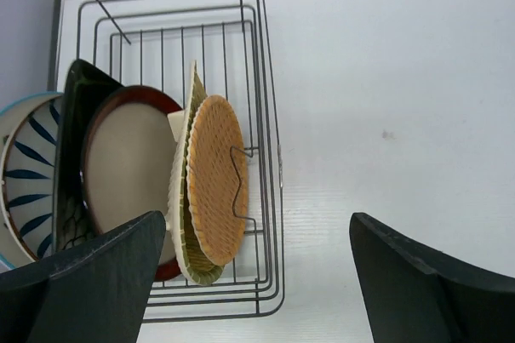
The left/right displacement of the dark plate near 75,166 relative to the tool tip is 15 centimetres to the left.
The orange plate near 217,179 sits 19 centimetres from the gripper's fingertips.
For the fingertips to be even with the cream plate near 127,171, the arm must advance 13 centimetres.
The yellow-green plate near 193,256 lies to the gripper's left.
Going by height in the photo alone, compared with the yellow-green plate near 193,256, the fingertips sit higher.
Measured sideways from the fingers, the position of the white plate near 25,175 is 21 centimetres to the left.
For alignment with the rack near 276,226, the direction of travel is right.
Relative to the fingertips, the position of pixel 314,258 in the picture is lower.
